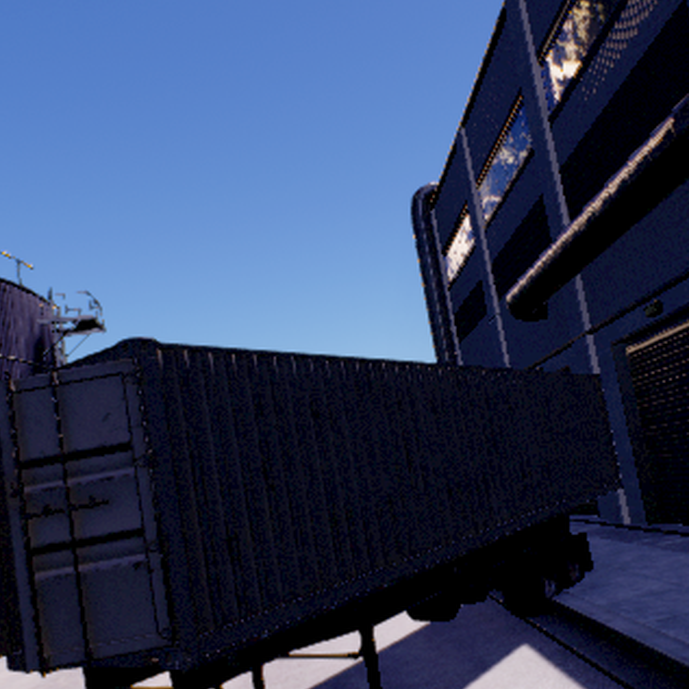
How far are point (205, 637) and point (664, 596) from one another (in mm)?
6141

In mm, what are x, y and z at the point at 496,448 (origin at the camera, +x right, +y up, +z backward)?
(2197, -1502, -9617)

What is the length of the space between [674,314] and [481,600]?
6.95 m

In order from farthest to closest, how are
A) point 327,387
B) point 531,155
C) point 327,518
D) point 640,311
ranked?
point 531,155 > point 640,311 > point 327,387 > point 327,518

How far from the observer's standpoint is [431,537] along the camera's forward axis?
7.85 m

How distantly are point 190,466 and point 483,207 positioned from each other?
22917mm

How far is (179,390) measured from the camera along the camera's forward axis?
18.7ft

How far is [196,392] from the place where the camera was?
5854mm

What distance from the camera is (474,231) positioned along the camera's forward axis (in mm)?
27108

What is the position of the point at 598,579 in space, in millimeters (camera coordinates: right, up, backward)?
(4029, -3720, -10269)

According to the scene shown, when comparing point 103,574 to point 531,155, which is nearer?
point 103,574

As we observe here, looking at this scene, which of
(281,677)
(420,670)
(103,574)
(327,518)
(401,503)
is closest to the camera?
(103,574)

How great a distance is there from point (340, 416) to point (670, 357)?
10077 mm

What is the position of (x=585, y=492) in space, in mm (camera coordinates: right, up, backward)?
(4384, -2684, -11910)

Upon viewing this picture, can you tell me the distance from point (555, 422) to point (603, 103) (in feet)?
26.5

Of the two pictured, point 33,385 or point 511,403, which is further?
point 511,403

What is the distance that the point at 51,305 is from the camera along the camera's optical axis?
1240 inches

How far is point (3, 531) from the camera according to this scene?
21.6 ft

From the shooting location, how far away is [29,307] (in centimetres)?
3009

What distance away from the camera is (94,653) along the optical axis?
16.8 feet

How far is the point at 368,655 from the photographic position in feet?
22.0

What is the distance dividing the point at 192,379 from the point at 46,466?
1212 millimetres

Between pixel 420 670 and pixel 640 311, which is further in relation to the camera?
pixel 640 311
